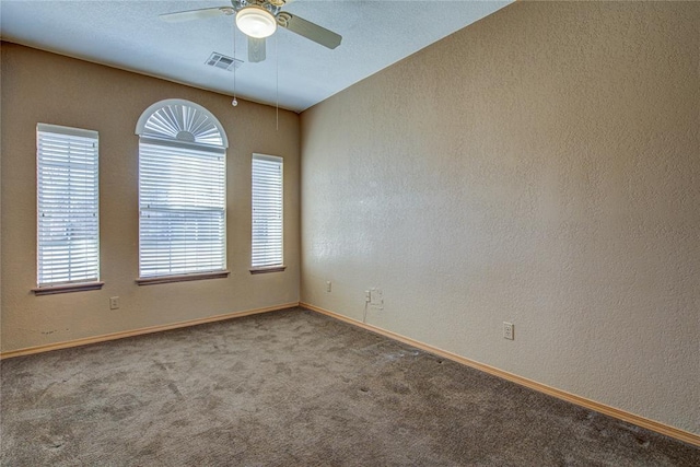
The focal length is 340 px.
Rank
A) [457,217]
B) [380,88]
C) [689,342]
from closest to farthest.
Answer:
[689,342] → [457,217] → [380,88]

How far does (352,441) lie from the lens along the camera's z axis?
1.83m

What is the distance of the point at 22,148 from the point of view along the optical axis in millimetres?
2998

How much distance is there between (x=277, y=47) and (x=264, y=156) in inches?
64.6

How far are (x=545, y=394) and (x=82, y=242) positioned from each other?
4.14m

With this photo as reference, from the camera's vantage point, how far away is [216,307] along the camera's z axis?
411cm

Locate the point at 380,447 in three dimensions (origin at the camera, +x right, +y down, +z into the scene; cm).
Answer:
(16, 111, 177)

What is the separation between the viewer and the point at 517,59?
2475 millimetres

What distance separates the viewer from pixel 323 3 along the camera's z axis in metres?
2.45

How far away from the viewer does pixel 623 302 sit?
6.62 feet

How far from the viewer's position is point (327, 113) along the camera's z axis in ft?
14.2

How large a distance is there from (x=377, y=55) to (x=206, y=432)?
10.7 ft

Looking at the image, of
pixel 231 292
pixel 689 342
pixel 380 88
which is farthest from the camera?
pixel 231 292

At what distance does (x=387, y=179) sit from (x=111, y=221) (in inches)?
111

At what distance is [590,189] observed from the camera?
214 cm

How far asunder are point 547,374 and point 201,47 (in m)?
3.83

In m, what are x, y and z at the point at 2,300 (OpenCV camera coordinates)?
(-3.00, 0.58, 2.95)

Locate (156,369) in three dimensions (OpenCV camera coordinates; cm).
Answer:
(-155, 109, 273)

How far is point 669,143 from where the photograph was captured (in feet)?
6.09

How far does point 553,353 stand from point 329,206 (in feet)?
9.30

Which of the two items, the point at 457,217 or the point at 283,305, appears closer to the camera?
the point at 457,217

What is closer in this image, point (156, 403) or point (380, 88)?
point (156, 403)

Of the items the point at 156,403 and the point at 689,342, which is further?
the point at 156,403
